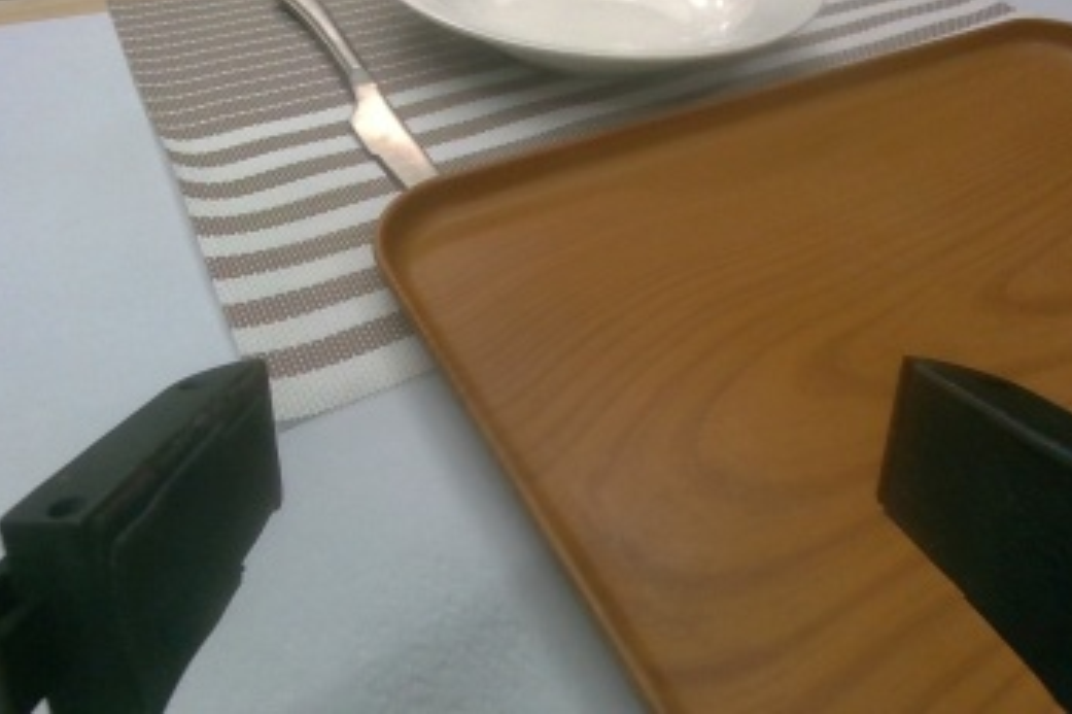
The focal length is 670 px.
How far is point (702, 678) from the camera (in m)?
0.139
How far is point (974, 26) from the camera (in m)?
0.368
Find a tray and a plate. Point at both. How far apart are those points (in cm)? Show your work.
Tray: at (814, 329), depth ~ 20.3 cm
Plate: at (600, 10), depth ~ 34.6 cm
Offset across the image ~ 17.4 cm
Depth offset = 34.6 - 20.3 = 14.3 cm
Distance = sqrt(offset across the image**2 + depth offset**2) = sqrt(17.4**2 + 14.3**2) = 22.5 cm
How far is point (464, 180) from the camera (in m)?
0.230
